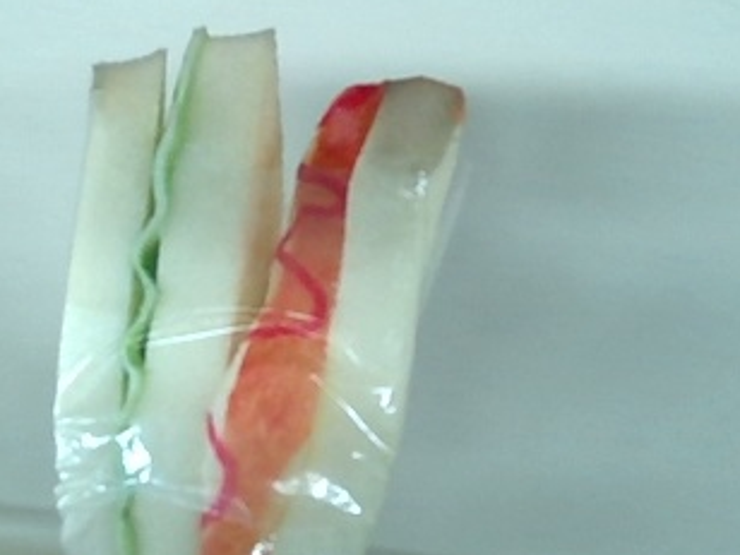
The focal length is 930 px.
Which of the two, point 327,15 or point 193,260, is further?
point 327,15

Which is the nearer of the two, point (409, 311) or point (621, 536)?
point (409, 311)

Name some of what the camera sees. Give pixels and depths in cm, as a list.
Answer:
- tray (721, 22): 24.3 cm

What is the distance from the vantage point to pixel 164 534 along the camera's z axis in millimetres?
114

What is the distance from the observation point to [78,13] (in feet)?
0.781

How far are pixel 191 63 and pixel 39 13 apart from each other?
0.130 metres

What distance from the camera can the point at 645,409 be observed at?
283mm

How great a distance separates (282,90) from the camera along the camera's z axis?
0.810 ft

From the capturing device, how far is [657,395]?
281mm

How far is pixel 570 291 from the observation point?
269mm

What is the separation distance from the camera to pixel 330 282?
4.74 inches

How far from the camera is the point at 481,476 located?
0.952 feet

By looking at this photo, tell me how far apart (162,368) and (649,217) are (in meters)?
0.179

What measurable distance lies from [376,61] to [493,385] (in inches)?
3.98

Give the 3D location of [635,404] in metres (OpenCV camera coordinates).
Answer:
(0.077, 0.037, 0.282)

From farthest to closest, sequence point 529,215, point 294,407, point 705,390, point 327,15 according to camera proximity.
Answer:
point 705,390 > point 529,215 > point 327,15 > point 294,407

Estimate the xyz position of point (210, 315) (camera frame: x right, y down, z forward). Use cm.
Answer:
(-2.1, 0.5, 12.0)

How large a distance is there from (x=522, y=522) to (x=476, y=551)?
0.057 feet
